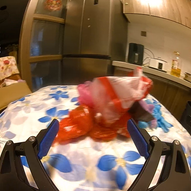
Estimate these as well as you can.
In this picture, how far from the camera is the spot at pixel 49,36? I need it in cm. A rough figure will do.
94

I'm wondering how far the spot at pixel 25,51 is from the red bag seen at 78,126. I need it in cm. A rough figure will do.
111

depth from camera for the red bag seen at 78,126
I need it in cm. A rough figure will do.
18

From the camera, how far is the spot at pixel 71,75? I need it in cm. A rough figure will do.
116

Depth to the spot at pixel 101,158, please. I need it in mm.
143

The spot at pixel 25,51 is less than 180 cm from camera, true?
Yes

